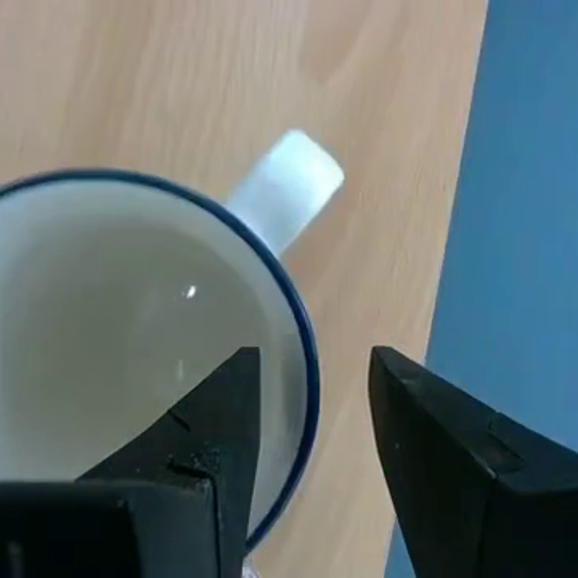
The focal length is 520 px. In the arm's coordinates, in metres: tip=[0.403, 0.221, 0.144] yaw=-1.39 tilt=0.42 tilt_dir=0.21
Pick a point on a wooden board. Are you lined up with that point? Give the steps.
Wooden board: at (158, 87)
Going straight down, the gripper lands at: (310, 350)
Gap right in the picture ≈ -0.060 m
Gap up in the picture ≈ 0.102 m
Picture right, in the arm's axes = (cos(yaw), sin(yaw)) = (cos(-1.39), sin(-1.39)) = (0.180, -0.984)
Picture up, in the arm's axes = (-sin(yaw), cos(yaw)) = (0.984, 0.180)
Move = gap right · picture right + gap up · picture up = -0.060 · (0.180, -0.984) + 0.102 · (0.984, 0.180) = (0.090, 0.077) m
Goal = tip + move = (0.403, 0.221) + (0.090, 0.077) = (0.493, 0.298) m
Distance to move = √(0.090² + 0.077²) = 0.118 m
Lined up (within 0.02 m)? 0.118 ≥ 0.02, so no
